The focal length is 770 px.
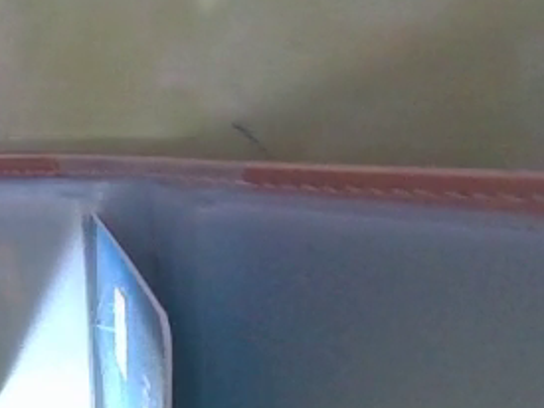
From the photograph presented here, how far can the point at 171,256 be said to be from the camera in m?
0.114

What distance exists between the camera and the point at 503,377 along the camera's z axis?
0.295 feet

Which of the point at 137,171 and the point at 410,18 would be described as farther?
the point at 137,171

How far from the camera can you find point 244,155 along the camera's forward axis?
0.114 metres

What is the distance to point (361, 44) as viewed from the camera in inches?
4.02

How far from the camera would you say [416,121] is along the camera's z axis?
0.100 meters

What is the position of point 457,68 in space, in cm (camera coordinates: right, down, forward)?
(2.1, -1.5, 9.7)

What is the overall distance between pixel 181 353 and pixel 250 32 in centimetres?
4.8

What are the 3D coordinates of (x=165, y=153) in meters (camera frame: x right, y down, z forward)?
(-0.017, -0.008, 0.122)

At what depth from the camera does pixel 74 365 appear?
0.416 feet

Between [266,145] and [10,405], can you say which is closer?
[266,145]

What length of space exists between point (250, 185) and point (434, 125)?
0.97 inches

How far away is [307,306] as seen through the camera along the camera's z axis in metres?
0.103

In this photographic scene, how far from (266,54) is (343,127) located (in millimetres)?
15

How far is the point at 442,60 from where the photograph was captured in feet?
0.320

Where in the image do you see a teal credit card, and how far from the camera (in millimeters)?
[133, 385], 114 millimeters

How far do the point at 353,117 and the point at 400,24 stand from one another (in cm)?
1.3
